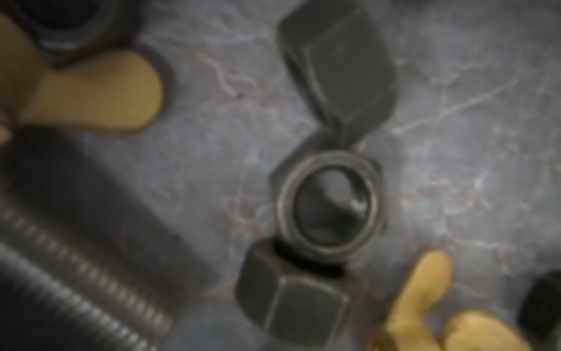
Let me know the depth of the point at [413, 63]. about 8.8 centimeters
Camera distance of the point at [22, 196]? about 7.0 centimeters
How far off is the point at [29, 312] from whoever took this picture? about 8.4 centimeters
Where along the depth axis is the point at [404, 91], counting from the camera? about 8.8 centimeters
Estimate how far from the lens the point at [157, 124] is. about 8.3 centimeters
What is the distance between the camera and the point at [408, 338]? about 8.3 centimeters
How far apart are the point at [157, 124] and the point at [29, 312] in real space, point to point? about 4.6 centimeters
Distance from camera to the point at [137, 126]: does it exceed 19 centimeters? no
